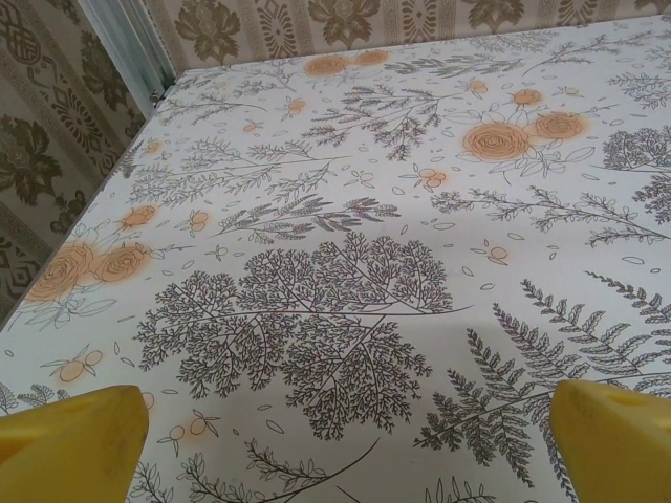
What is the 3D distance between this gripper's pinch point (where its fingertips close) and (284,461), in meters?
0.079

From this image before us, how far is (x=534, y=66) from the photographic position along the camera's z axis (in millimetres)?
310

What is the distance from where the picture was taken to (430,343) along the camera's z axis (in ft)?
0.581

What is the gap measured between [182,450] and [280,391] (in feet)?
0.146

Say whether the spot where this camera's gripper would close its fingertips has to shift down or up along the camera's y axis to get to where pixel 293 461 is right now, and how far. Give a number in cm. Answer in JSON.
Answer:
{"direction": "down", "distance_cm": 4.5}

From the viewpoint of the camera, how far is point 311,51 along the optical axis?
0.414 metres

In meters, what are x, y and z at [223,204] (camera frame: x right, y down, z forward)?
(-0.074, -0.030, 0.261)

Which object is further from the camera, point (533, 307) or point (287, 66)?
point (287, 66)

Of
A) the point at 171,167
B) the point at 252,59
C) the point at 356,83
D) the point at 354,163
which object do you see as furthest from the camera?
the point at 252,59

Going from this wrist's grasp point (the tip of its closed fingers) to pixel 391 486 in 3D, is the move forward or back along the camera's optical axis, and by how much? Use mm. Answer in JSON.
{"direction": "forward", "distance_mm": 50}

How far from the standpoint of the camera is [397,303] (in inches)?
7.60

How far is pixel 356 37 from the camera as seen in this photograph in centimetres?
40.0

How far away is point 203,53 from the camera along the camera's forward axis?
0.427 meters

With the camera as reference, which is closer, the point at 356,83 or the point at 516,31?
the point at 356,83

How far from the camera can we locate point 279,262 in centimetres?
22.1

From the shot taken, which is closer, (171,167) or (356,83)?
(171,167)

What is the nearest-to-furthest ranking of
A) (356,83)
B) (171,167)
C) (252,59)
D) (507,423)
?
(507,423), (171,167), (356,83), (252,59)

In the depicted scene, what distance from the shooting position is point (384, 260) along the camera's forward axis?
0.211m

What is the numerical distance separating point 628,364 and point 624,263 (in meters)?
0.052

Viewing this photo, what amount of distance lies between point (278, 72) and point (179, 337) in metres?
0.270

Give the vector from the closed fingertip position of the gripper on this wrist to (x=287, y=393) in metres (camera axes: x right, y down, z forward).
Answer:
(-0.024, 0.025, 0.079)

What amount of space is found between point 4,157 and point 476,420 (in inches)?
14.11

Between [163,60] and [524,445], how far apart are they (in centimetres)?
46.3

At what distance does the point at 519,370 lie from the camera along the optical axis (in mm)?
163

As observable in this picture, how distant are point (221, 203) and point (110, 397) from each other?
192 millimetres

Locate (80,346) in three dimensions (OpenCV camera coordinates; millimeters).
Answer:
(-132, 48, 206)

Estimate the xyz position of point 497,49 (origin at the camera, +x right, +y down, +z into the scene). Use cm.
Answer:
(13.2, -16.9, 33.7)
